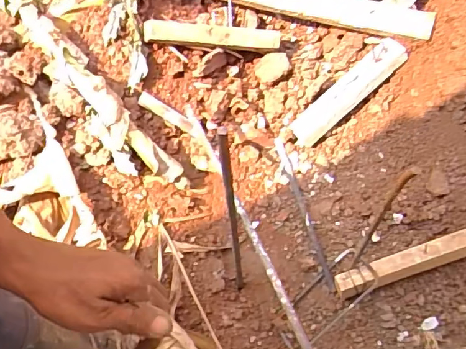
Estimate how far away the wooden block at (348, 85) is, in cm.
105.7
